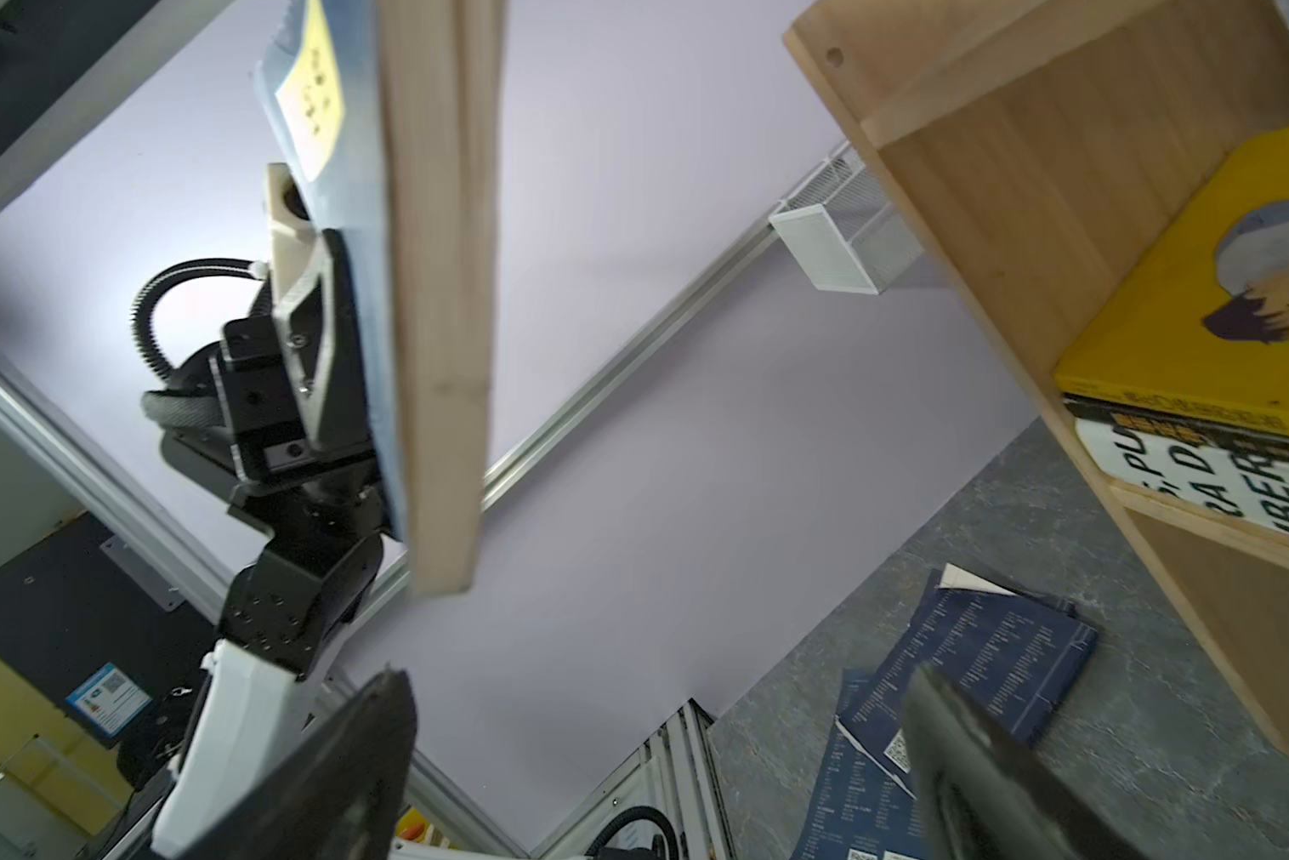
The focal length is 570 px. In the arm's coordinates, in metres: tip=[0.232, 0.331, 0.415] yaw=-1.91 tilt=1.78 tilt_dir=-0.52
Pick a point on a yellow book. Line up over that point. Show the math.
Yellow book: pixel (1286, 317)
Going straight down, the gripper lands: below the image
Gap right in the image ≈ 0.212 m
Gap up in the image ≈ 0.130 m
Image right, in the arm's axes = (cos(yaw), sin(yaw)) = (cos(-1.91), sin(-1.91)) = (-0.333, -0.943)
Image up, in the arm's axes = (-sin(yaw), cos(yaw)) = (0.943, -0.333)
Move = gap right × image right + gap up × image up = 0.212 × (-0.333, -0.943) + 0.130 × (0.943, -0.333) = (0.052, -0.243) m
Target = tip + move = (0.232, 0.331) + (0.052, -0.243) = (0.284, 0.088) m
Length of the move = √(0.052² + (-0.243)²) = 0.249 m
Lined up to begin with (within 0.02 m)? 0.249 ≥ 0.02, so no
